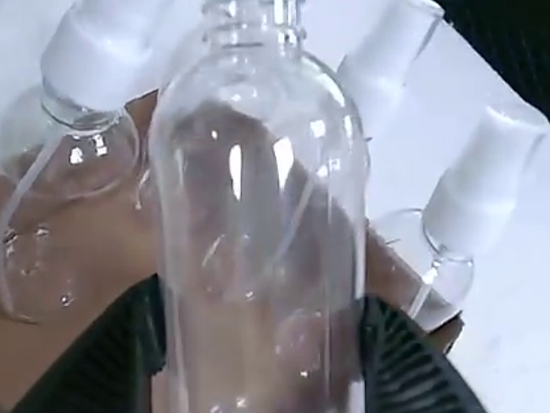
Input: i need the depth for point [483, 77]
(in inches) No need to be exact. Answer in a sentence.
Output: Its depth is about 20 inches.
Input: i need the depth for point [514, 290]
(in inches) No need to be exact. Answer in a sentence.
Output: Its depth is about 14 inches.
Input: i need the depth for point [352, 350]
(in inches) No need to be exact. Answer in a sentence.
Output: Its depth is about 5 inches.
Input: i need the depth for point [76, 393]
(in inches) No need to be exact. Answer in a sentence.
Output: Its depth is about 4 inches.
